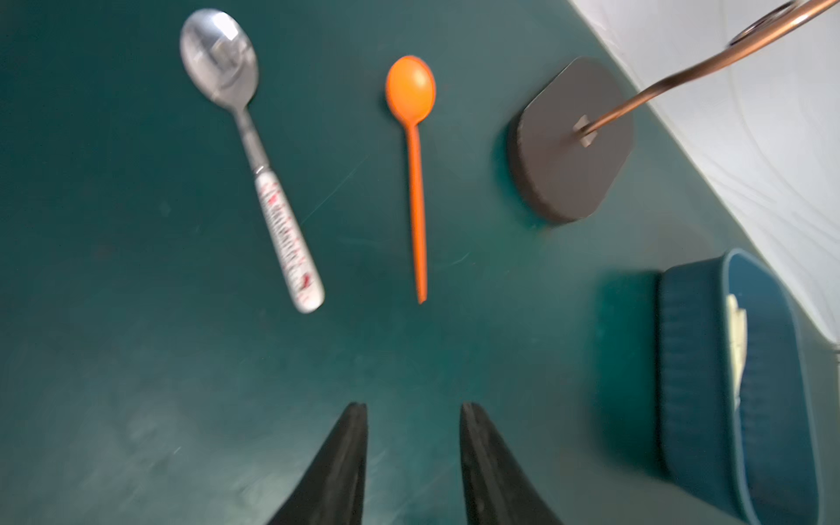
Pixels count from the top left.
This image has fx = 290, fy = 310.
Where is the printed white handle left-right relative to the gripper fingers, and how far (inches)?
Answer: Maybe 2.9 in to the left.
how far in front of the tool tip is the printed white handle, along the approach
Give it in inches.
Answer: Around 3.7 in forward.
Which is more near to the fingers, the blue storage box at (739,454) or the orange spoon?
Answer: The orange spoon — that one's closer.
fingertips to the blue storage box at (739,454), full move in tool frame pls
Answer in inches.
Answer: Move the gripper 10.2 in to the right, 6.0 in down and 3.1 in forward.
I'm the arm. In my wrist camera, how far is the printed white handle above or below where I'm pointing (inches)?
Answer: Looks like 0.6 in up.
